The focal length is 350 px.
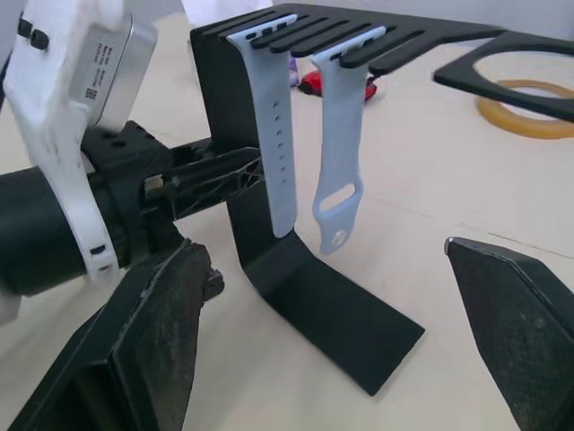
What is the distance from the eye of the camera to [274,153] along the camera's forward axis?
175 millimetres

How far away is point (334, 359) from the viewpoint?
0.208 meters

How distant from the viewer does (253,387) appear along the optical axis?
0.666 feet

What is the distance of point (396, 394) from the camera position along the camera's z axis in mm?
195

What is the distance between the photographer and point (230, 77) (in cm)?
14.9

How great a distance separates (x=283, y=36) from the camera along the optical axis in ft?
0.417

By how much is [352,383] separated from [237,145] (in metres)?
0.145

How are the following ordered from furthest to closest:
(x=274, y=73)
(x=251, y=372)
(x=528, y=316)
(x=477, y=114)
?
(x=477, y=114) → (x=251, y=372) → (x=274, y=73) → (x=528, y=316)

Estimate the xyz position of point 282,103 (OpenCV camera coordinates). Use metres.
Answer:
(-0.003, -0.050, 0.163)

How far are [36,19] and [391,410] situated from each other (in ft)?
0.740

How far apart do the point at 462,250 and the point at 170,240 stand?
0.110 m

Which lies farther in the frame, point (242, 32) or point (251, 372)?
point (251, 372)

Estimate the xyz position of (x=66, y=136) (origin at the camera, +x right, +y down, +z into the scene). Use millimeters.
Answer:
(-72, -25, 114)

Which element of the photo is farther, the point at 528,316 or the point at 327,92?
the point at 327,92

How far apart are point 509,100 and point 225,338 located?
19.9cm

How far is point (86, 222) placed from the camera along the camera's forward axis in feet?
0.409

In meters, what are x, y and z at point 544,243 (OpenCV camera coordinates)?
(0.191, 0.022, 0.264)

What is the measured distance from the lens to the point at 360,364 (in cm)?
20.6

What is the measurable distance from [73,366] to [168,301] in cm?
1.9

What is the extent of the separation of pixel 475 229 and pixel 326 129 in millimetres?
197

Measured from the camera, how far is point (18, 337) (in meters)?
0.233

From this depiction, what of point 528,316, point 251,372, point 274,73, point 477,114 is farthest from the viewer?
point 477,114
